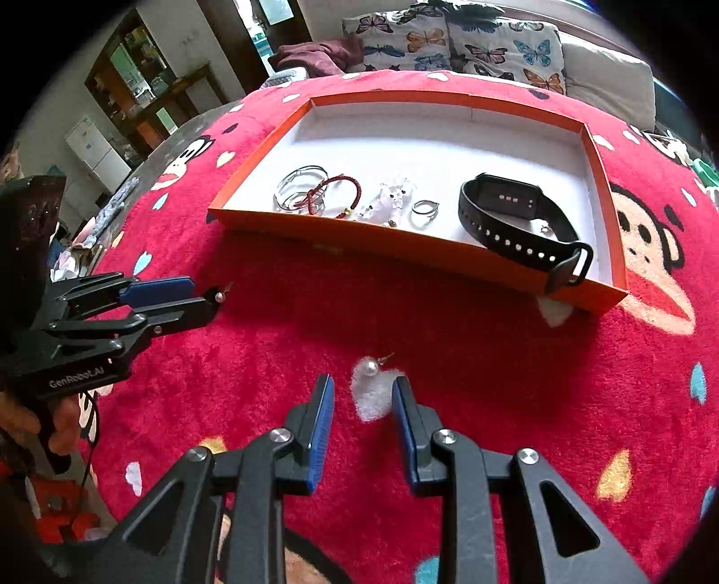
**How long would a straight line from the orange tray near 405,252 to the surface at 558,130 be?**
20.8 cm

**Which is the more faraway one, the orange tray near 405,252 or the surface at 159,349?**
the surface at 159,349

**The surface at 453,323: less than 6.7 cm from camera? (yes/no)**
no

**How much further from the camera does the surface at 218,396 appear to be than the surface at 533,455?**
8.7 cm

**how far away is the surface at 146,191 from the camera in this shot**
36.0 cm

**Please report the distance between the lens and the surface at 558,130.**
16.4 cm

